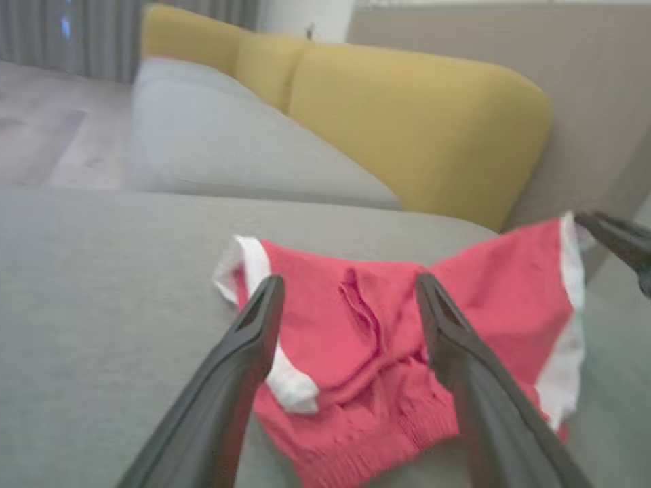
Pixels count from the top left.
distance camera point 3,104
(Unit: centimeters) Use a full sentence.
Point 3,104 sits 172 cm from the camera.

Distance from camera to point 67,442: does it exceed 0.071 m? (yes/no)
yes

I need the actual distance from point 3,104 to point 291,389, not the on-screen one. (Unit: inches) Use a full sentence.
The distance of point 3,104 from point 291,389 is about 94 in.

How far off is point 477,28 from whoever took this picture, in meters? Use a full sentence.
Point 477,28 lies at roughly 1.06 m from the camera.

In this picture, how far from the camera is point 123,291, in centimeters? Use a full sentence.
Point 123,291 appears at a camera distance of 22 cm.

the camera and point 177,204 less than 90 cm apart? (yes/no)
yes

